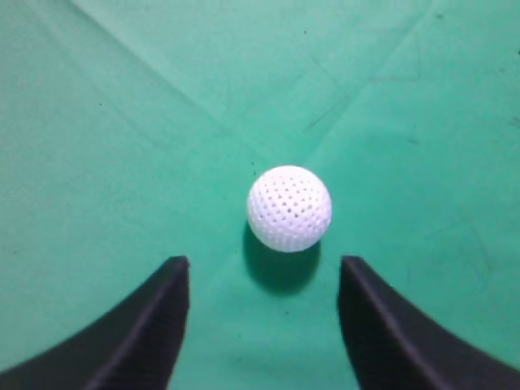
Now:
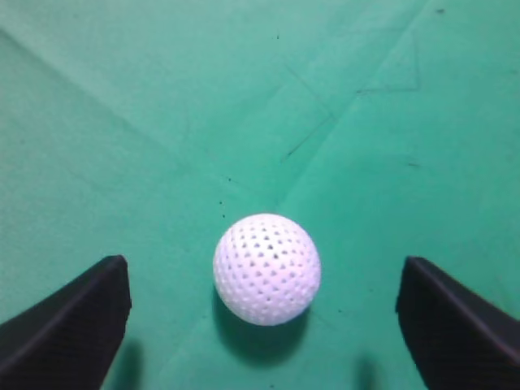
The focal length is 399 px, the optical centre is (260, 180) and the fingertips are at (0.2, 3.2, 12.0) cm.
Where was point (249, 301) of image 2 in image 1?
[273, 233]
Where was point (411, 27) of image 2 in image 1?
[415, 28]
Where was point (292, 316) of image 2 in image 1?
[309, 244]
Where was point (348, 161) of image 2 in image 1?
[359, 134]
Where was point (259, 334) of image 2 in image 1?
[279, 268]
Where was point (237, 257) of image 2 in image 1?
[264, 201]
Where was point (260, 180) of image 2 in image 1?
[285, 146]
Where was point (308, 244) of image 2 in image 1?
[322, 190]
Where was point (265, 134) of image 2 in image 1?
[291, 109]
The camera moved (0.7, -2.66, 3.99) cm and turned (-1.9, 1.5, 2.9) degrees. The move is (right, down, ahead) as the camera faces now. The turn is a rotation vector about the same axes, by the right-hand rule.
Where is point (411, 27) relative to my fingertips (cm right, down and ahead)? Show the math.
In image 1: (415, 28)
Lens distortion: small
With the camera's turn undone = (415, 28) rotated by (1.9, -1.5, -2.9) degrees = (397, 7)
Disparity in y = 7 − 27 = -20 px
Pixels from centre = 7 − 180 = -173 px
Depth = (focal length × move down − pixels from centre × move ahead) ÷ disparity = (399 × (-2.66) − (-173) × 3.99) ÷ (-20) = (-1061.34 − (-690.27)) ÷ (-20) = -371.07 ÷ (-20) = 18.6 cm
Right of the camera = (x − centre x) × depth ÷ focal length = (411 − 260) × 18.6 ÷ 399 = 7.0 cm
Down from the camera = (y − centre y) × depth ÷ focal length = (27 − 180) × 18.6 ÷ 399 = -7.1 cm
Offset = (right, down, depth) − fingertips = (7.0, -7.1, 18.6) − (0.2, 3.2, 12.0) = (6.8, -10.3, 6.6) cm
Between the fingers? no
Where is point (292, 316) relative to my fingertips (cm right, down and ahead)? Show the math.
In image 1: (309, 244)
Lens distortion: small
With the camera's turn undone = (309, 244) rotated by (1.9, -1.5, -2.9) degrees = (301, 228)
Disparity in y = 228 − 316 = -88 px
Pixels from centre = 228 − 180 = 48 px
Depth = (focal length × move down − pixels from centre × move ahead) ÷ disparity = (399 × (-2.66) − 48 × 3.99) ÷ (-88) = (-1061.34 − 191.52) ÷ (-88) = -1252.86 ÷ (-88) = 14.2 cm
Right of the camera = (x − centre x) × depth ÷ focal length = (292 − 260) × 14.2 ÷ 399 = 1.1 cm
Down from the camera = (y − centre y) × depth ÷ focal length = (316 − 180) × 14.2 ÷ 399 = 4.8 cm
Offset = (right, down, depth) − fingertips = (1.1, 4.8, 14.2) − (0.2, 3.2, 12.0) = (0.9, 1.6, 2.2) cm
Between the fingers? no
